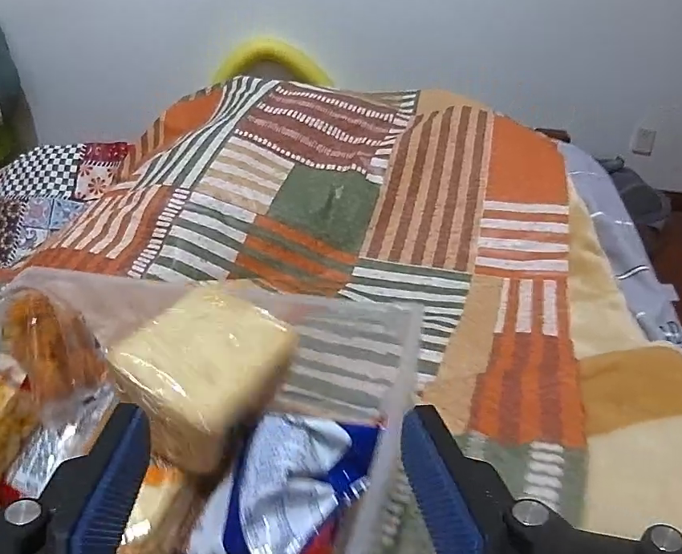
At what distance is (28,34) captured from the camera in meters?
1.30

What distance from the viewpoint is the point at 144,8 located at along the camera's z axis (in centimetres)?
128.1

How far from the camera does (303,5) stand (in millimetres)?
1289

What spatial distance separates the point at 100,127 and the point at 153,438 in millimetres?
1640

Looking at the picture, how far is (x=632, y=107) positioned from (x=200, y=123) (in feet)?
4.71

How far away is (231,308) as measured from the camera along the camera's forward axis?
236 millimetres

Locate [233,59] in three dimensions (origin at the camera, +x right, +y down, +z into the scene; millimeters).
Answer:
(-305, -659, 1369)

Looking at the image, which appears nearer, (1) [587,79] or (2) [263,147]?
(2) [263,147]

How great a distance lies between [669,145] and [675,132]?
2.12 inches

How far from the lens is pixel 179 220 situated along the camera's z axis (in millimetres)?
503

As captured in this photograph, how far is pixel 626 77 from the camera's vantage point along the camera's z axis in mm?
1337

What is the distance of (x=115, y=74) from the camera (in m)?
1.41

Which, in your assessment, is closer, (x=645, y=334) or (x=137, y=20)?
(x=645, y=334)

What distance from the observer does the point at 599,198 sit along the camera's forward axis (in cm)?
55.4

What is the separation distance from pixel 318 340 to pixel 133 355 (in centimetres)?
9.3

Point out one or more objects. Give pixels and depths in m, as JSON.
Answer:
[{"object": "foil bag", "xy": [288, 493], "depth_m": 0.170}, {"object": "bread block", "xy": [204, 373], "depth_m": 0.188}]

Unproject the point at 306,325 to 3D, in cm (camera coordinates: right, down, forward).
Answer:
(-1.7, 2.4, 24.2)

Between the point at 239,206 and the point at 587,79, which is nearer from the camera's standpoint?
the point at 239,206
